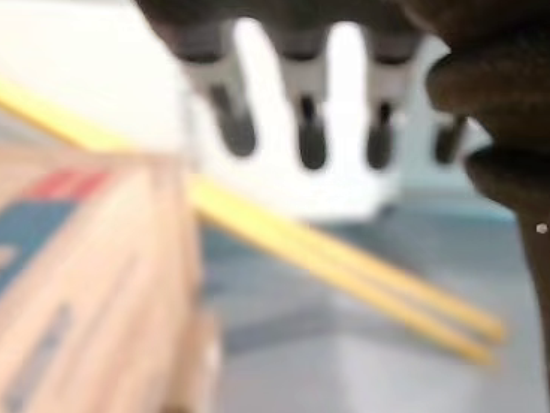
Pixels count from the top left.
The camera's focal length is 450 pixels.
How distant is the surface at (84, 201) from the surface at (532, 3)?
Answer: That's roughly 53.9 centimetres.
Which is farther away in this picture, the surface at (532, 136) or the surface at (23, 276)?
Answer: The surface at (23, 276) is the more distant one.
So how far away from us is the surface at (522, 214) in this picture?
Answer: It's 6.4 centimetres away.
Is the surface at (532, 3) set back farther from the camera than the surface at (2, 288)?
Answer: No
